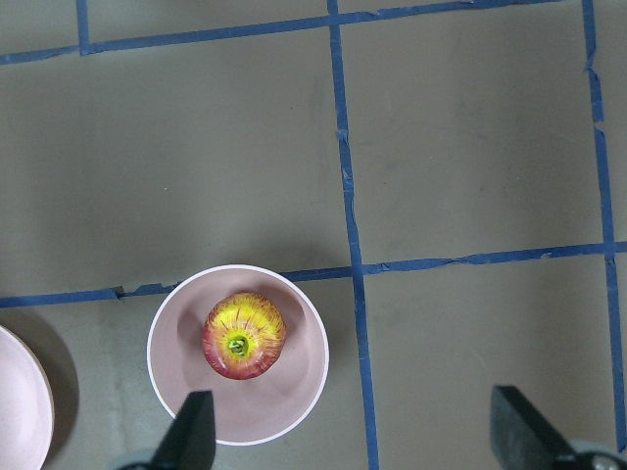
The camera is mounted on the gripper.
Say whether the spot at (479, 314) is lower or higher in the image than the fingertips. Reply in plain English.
In the image, the spot at (479, 314) appears higher than the fingertips.
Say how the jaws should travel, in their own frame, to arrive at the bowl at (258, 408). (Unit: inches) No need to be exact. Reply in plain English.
Shift 3 inches left, 5 inches down and 9 inches forward.
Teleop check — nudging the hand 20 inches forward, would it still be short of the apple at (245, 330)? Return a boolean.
false
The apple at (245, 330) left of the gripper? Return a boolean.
true
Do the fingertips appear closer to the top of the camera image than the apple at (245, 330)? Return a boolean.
False.
